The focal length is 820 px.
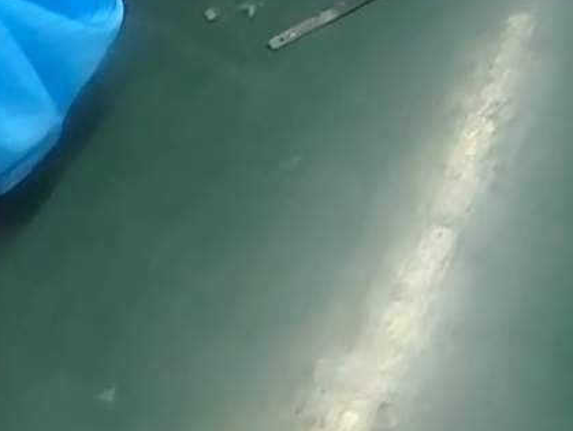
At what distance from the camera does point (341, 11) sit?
301mm

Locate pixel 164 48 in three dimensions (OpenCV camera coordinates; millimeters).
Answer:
(-44, -60, 289)

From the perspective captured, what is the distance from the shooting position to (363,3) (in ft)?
0.994

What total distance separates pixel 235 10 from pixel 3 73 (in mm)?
107

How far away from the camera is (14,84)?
218 millimetres

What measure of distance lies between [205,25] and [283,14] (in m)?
0.029

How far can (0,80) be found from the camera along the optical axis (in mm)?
216

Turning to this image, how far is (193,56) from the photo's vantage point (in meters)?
0.289

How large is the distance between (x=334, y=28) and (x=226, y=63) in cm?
4.3

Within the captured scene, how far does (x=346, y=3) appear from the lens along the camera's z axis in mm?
305

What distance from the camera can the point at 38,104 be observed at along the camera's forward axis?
22.2 cm

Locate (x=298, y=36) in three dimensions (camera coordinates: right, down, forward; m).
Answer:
(0.004, -0.064, 0.292)

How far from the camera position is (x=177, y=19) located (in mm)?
294

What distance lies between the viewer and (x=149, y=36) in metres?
0.291

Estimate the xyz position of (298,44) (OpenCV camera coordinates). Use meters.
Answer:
(0.004, -0.061, 0.291)
